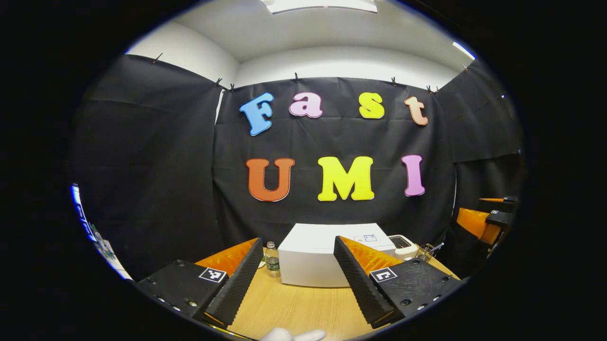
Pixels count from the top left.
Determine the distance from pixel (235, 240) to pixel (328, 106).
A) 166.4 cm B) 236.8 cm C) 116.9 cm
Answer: C
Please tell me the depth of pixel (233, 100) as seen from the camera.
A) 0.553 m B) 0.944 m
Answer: B
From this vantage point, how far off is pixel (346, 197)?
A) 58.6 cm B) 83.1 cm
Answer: B
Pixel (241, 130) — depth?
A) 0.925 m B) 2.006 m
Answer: A
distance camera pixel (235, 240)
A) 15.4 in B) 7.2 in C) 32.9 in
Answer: C
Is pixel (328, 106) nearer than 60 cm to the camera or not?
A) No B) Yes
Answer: A
